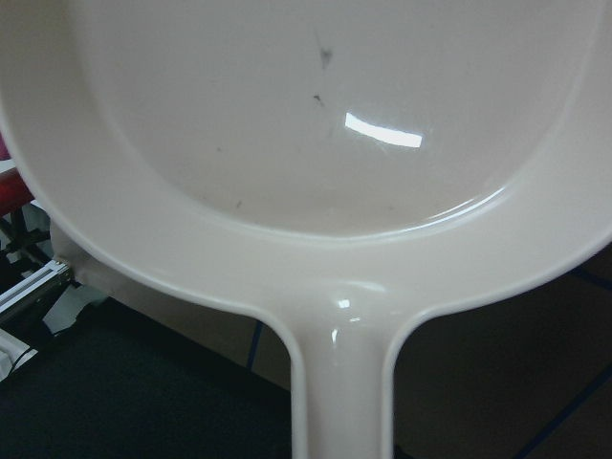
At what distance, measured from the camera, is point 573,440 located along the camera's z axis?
51.9 centimetres

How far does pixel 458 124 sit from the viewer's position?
16.3 cm

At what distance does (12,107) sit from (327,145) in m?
0.108

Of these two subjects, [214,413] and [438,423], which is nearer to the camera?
[438,423]

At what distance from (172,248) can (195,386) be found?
64.9 cm

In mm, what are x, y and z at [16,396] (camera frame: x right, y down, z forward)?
(-472, 269, 720)

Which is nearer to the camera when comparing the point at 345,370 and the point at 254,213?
the point at 345,370

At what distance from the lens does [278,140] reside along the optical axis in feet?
0.566

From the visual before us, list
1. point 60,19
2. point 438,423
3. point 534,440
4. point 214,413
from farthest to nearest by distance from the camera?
point 214,413
point 438,423
point 534,440
point 60,19

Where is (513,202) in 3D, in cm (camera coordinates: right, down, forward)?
(7.5, -1.1, 16.1)

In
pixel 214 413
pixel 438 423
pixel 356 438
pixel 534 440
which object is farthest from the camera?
pixel 214 413

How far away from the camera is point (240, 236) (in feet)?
0.571

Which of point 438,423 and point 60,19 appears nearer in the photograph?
point 60,19

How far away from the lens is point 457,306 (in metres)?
0.138

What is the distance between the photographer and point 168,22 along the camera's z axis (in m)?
0.166

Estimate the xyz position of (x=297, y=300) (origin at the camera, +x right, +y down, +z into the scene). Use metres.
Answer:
(-0.003, 0.023, 0.147)

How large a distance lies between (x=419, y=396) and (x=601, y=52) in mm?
531

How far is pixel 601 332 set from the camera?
0.453m

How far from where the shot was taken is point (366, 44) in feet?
0.522

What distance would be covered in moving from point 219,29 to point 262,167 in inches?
2.10

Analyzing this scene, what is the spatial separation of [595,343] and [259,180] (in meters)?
0.449

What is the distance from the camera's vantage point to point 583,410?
494 millimetres

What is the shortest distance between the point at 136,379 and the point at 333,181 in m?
0.709
